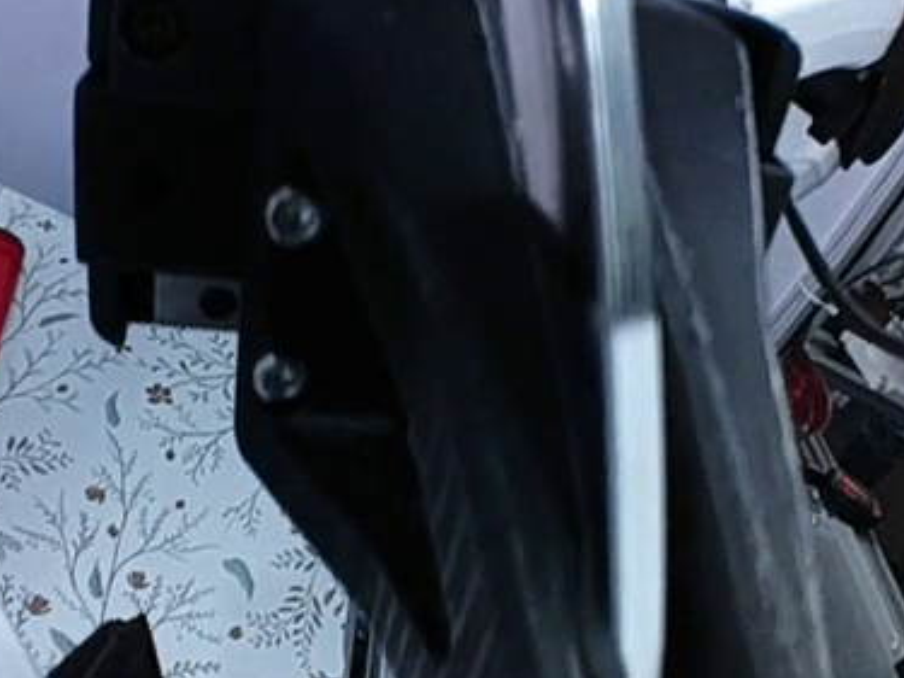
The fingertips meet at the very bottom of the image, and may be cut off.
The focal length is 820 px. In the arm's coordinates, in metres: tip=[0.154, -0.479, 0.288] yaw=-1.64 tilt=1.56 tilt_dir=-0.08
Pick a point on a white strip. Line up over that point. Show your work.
White strip: pixel (630, 481)
Going straight down, the gripper lands at: (421, 667)
Offset right in the picture ≈ -0.014 m (as if seen from straight overhead; perspective puts the point's pixel right of the landing spot)
Offset up in the picture ≈ -0.025 m (as if seen from straight overhead; perspective puts the point's pixel above the landing spot)
Picture right, in the arm's axes = (cos(yaw), sin(yaw)) = (cos(-1.64), sin(-1.64)) = (-0.069, -0.998)
Picture up, in the arm's axes = (-sin(yaw), cos(yaw)) = (0.998, -0.069)
Move = offset right × picture right + offset up × picture up = -0.014 × (-0.069, -0.998) + (-0.025) × (0.998, -0.069) = (-0.024, 0.016) m
Goal = tip + move = (0.154, -0.479) + (-0.024, 0.016) = (0.130, -0.463) m
Distance to move = √((-0.024)² + 0.016²) = 0.029 m
Lined up before the move (within 0.02 m)? 0.029 ≥ 0.02, so no
